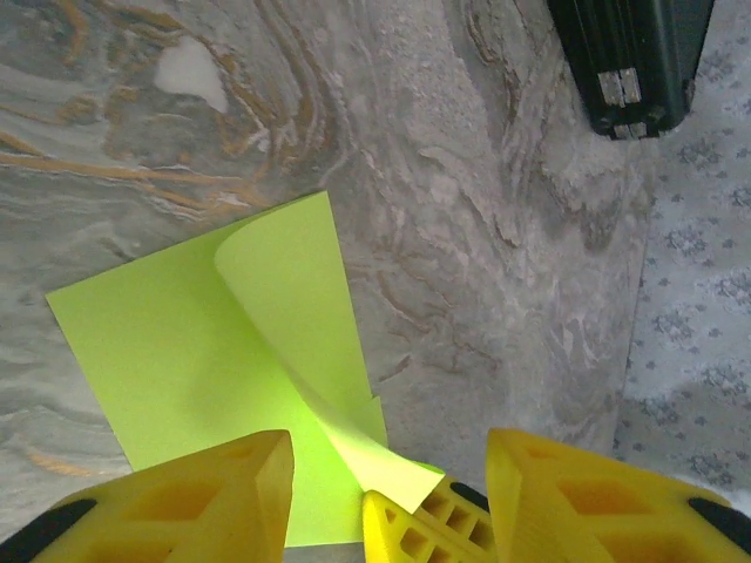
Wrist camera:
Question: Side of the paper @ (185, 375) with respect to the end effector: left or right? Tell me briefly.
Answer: With respect to the fingers, the paper @ (185, 375) is located on the left.

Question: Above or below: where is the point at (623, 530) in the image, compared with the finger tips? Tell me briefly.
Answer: In the image, the point at (623, 530) is below the finger tips.

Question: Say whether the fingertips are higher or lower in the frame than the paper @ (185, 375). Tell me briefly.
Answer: In the frame, the fingertips appear lower than the paper @ (185, 375).

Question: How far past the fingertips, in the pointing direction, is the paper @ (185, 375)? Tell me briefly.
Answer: Depth-wise, along the approach, the paper @ (185, 375) lies in front of the fingers by 47 millimeters.

